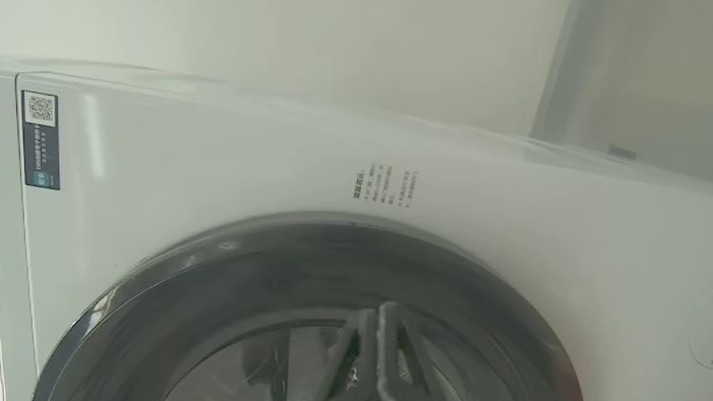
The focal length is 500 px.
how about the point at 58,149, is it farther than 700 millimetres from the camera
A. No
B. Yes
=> A
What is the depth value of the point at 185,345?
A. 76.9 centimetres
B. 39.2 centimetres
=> B
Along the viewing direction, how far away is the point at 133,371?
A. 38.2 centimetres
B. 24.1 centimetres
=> A
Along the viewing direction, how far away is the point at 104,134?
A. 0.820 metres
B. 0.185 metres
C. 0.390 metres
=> C
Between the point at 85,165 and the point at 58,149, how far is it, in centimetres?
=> 2.3 centimetres
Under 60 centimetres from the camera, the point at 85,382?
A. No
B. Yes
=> B
